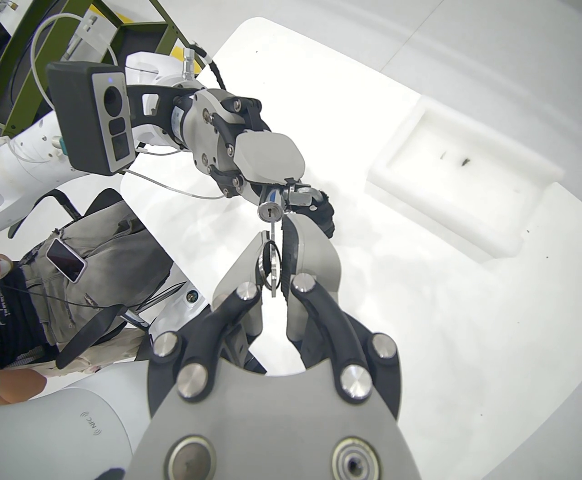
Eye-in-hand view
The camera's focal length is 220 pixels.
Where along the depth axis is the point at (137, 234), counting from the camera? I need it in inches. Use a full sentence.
Seen from the camera, the point at (137, 234) lies at a depth of 24.9in.
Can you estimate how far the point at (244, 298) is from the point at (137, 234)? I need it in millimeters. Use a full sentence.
The distance of the point at (137, 234) from the point at (244, 298) is about 688mm.
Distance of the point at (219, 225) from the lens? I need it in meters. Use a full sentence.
Relative to the camera, the point at (219, 225) sits at a depth of 0.489m.
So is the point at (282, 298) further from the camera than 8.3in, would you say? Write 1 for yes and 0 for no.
1
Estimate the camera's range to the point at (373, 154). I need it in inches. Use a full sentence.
The distance between the lens and the point at (373, 154) is 16.6in.
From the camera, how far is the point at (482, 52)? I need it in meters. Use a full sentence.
From the lens, the point at (482, 52) is about 0.920m away.
